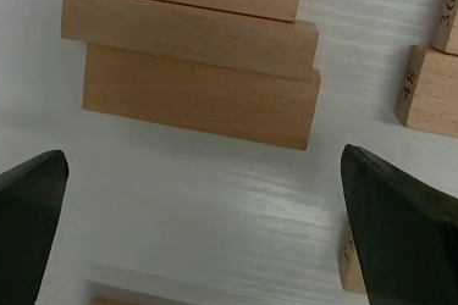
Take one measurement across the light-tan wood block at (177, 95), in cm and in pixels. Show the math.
Actual size ~ 7.4 cm
Edge pixels: (85, 85), (314, 110)
Apparent size = sqrt((314 - 85)**2 + (110 - 85)**2) = 230 px
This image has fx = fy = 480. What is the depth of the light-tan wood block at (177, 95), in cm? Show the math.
Distance from the camera = focal length * actual size / apparent size = 480 * 7.4 / 230 = 15.4 cm
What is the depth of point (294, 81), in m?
0.15
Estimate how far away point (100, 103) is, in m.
0.16
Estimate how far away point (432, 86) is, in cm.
14.6
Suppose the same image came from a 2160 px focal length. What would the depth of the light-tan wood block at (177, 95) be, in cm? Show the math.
Distance from the camera = focal length * actual size / apparent size = 2160 * 7.4 / 230 = 69.5 cm
